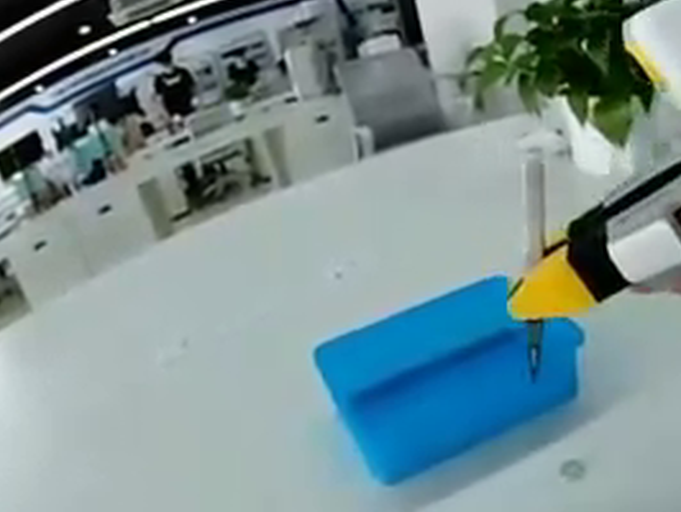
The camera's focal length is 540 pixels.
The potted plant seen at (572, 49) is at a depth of 662 mm.
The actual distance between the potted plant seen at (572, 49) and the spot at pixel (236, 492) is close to 671 mm.
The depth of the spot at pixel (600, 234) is 226 mm.
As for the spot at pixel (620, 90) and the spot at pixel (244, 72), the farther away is the spot at pixel (244, 72).
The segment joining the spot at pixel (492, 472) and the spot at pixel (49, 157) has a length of 5093 mm.
